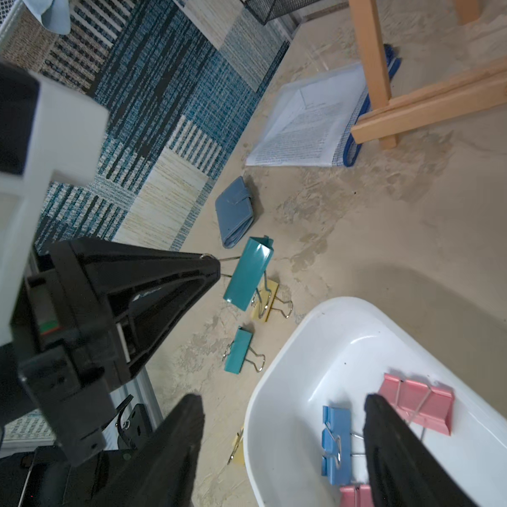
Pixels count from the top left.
Would the blue clip at column 336, row 440 sit on the left once the photo is rotated through 180 degrees? -> yes
Shifting the pink binder clip at column 423, row 404 which way, right or left in the camera view, would widen the horizontal gap between it and the blue clip at column 336, row 440? -> right
Comparing closeness to the camera, which of these claims is accurate: the teal clip at column 238, row 349 is nearer or the pink binder clip at column 423, row 404 is nearer? -> the pink binder clip is nearer
If a vertical line swept across the image from left to right, which would it hit last: the pink binder clip at column 423, row 404 or the teal clip at column 238, row 349? -> the pink binder clip
Relative to the pink binder clip at column 423, row 404, does the teal clip at column 238, row 349 belong to the foreground or the background of the shot? -> the background
